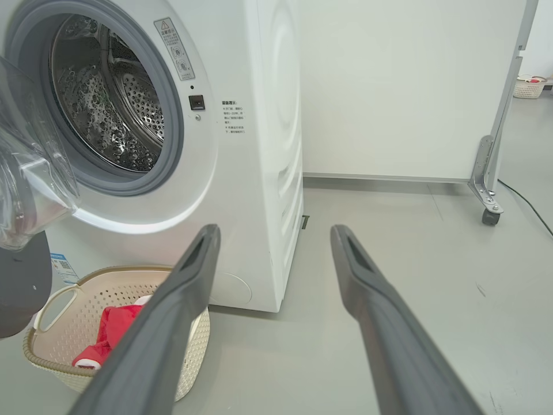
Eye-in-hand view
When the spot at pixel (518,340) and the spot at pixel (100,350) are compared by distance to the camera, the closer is the spot at pixel (100,350).
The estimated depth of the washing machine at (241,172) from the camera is 46 cm.
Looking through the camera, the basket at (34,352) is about 42 cm away.
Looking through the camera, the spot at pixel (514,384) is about 46 cm away.
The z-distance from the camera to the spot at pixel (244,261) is 56 cm.
